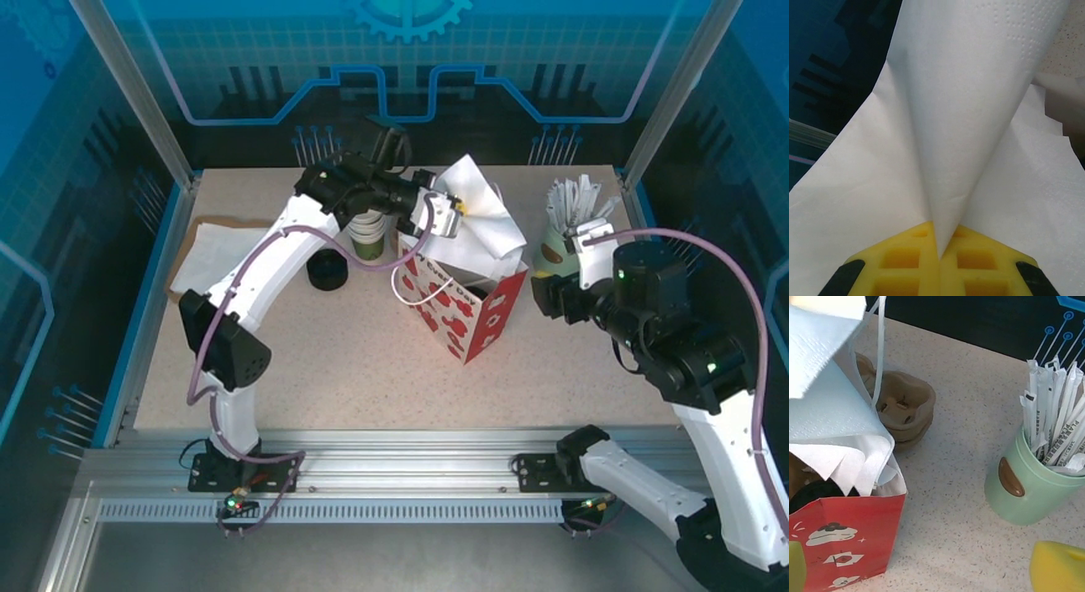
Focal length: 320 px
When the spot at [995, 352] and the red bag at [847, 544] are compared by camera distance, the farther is the spot at [995, 352].
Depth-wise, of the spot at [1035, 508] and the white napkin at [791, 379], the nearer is the white napkin at [791, 379].
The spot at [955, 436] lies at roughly 56.3 cm from the camera.
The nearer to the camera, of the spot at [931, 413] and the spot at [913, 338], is the spot at [931, 413].
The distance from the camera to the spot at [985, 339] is 69.0 cm.
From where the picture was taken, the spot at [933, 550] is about 44.9 cm away.
